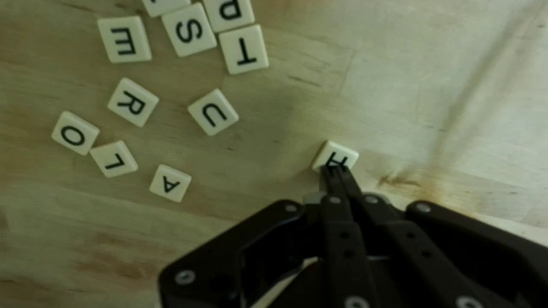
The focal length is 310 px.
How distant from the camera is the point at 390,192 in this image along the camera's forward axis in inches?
7.12

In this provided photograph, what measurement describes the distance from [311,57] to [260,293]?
0.101 m

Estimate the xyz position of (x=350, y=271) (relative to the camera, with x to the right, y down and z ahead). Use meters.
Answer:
(0.019, 0.029, 0.079)

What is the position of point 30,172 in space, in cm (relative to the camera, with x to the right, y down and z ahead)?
(-14.0, 1.0, 17.9)

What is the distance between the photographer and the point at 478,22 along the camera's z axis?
136 mm

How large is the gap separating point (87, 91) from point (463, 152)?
0.195m

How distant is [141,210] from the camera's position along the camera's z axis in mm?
191

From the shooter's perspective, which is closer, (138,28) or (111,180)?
(138,28)

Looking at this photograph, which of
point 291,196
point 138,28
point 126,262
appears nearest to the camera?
point 138,28

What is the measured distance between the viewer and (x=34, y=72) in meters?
0.150

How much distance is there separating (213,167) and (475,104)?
0.138 m

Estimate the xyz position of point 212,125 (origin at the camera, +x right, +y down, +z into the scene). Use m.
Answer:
(-0.032, -0.015, 0.158)

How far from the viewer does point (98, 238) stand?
0.204 m

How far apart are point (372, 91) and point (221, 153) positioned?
0.084m

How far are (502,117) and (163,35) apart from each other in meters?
0.168

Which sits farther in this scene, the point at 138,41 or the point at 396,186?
the point at 396,186

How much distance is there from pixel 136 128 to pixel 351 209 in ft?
0.377

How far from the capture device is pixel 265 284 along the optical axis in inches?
4.35

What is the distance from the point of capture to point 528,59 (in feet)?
0.470

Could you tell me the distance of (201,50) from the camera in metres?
0.140

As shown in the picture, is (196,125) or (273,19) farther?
(196,125)

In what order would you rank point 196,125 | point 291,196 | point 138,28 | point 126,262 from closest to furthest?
1. point 138,28
2. point 196,125
3. point 291,196
4. point 126,262

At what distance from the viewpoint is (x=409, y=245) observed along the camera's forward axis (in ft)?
0.300
